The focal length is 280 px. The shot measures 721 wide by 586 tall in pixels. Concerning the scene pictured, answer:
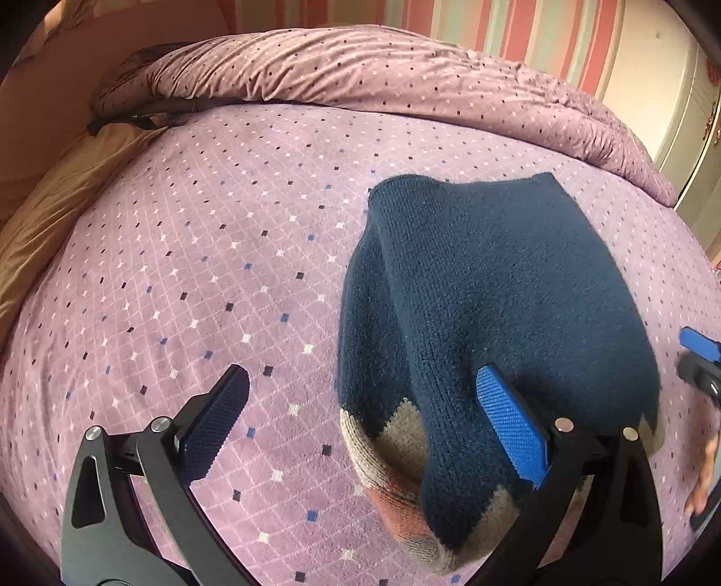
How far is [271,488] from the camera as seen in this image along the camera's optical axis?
5.50 inches

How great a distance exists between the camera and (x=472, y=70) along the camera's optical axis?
0.476 meters

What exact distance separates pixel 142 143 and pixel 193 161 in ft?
0.850

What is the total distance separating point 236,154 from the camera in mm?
391

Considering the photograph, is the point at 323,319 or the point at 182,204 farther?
the point at 182,204

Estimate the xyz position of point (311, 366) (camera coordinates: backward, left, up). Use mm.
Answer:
(-198, 36, -57)

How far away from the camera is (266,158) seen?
0.377m

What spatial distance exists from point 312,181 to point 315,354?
0.237 m

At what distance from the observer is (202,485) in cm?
13.7

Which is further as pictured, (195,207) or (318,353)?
(195,207)

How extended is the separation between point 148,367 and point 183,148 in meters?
0.441

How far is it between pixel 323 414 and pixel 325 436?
0.053ft

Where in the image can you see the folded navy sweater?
(491, 307)

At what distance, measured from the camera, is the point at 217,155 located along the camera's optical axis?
15.37 inches

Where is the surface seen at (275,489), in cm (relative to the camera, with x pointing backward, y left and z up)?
(-13.9, 5.5, -12.8)

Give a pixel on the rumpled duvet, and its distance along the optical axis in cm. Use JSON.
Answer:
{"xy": [406, 77], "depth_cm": 44.6}

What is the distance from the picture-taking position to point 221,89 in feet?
1.557

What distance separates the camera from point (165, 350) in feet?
0.634

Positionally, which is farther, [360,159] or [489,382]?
[360,159]
